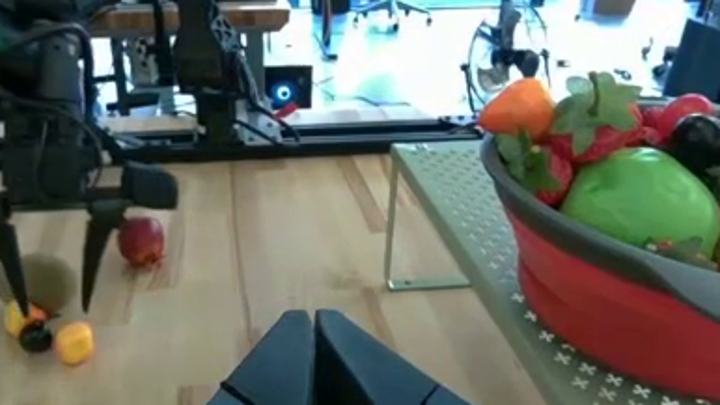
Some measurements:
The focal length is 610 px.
<question>From where this photo was taken, how far away is pixel (655, 10)?</question>
<answer>Its depth is about 4.057 m.</answer>
<question>Give the depth of pixel (422, 353) relative to the camera.</question>
<answer>Approximately 0.490 m.</answer>
<question>For this image, determine the depth of pixel (704, 404).</question>
<answer>Estimated at 0.272 m.</answer>
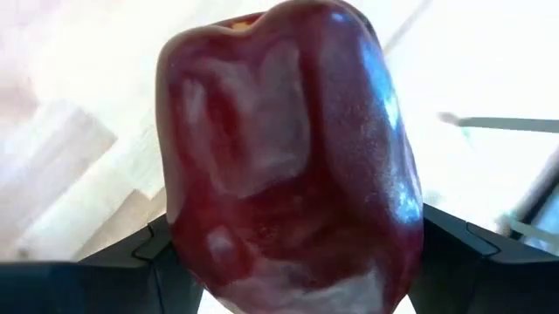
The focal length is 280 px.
<question>From where this photo was taken, how far away is pixel (458, 62)?</question>
<answer>Its depth is about 0.292 m.</answer>
<question>Give the depth of pixel (286, 44) relative to the camera.</question>
<answer>Approximately 0.058 m.</answer>
<question>For this image, determine the depth of pixel (190, 134).</question>
<answer>Estimated at 0.063 m.</answer>
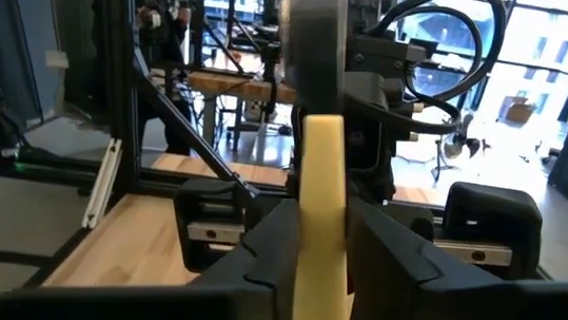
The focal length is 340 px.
<question>From where this photo was taken, how far away is pixel (520, 135)?</question>
<answer>Its depth is about 3.688 m.</answer>
<question>Give the depth of pixel (141, 95) relative to the camera.</question>
<answer>Approximately 0.590 m.</answer>
<question>For this image, determine the depth of pixel (246, 86).</question>
<answer>Estimated at 1.575 m.</answer>
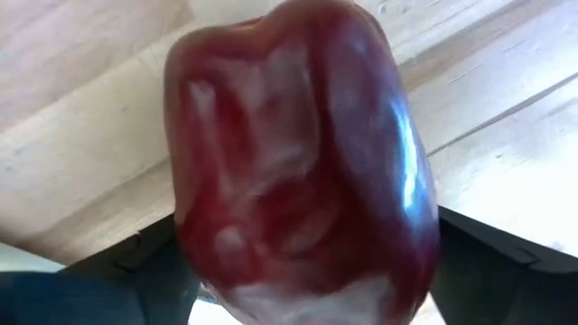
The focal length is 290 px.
<question>From where this photo was taken, how far away is pixel (54, 106)?</question>
<answer>Its depth is about 0.085 m.</answer>
<question>Give the depth of pixel (220, 251) relative to the camera.</question>
<answer>Approximately 0.061 m.</answer>
<question>For this image, determine the depth of pixel (73, 93).</question>
<answer>Estimated at 0.085 m.</answer>
